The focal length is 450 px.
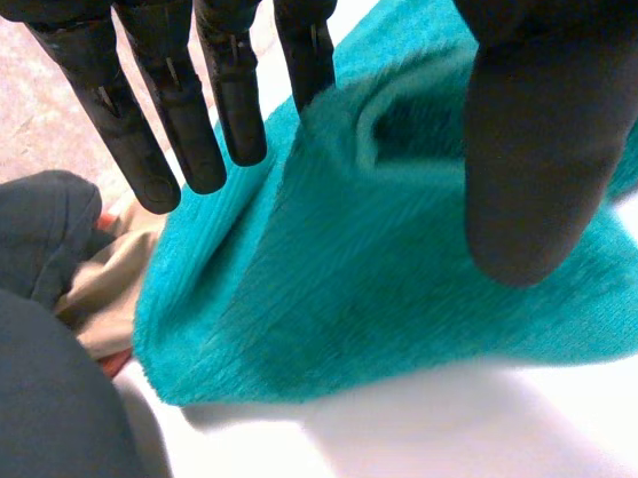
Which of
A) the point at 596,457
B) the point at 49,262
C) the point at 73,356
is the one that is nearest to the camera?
the point at 596,457

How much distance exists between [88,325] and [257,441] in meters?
0.153

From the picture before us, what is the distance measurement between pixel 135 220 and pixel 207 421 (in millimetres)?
229

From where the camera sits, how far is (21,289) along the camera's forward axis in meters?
0.241

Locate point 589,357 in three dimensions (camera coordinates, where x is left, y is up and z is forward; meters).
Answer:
(-0.089, -0.039, 0.148)

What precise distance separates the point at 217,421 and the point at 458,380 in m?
0.114

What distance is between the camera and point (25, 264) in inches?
9.65

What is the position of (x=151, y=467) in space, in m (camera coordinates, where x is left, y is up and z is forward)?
(0.080, -0.109, 0.208)

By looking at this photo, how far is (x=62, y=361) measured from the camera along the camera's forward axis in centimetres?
18.4

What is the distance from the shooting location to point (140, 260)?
1.000 ft

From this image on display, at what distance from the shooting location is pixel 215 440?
0.660 feet

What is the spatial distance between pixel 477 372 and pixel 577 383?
0.032m

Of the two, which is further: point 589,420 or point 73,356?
point 73,356

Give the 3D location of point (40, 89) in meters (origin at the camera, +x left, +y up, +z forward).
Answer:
(0.347, 0.187, 0.551)

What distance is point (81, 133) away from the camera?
1.921 ft

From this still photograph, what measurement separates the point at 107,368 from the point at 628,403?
0.261m

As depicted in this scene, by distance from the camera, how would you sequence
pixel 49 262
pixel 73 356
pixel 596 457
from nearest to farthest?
pixel 596 457, pixel 73 356, pixel 49 262

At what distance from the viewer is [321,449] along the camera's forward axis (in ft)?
0.567

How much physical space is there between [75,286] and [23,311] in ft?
0.288

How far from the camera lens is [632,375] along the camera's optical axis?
0.463 feet

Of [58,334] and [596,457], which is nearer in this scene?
[596,457]

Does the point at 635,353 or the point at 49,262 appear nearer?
the point at 635,353

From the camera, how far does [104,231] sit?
1.149 ft
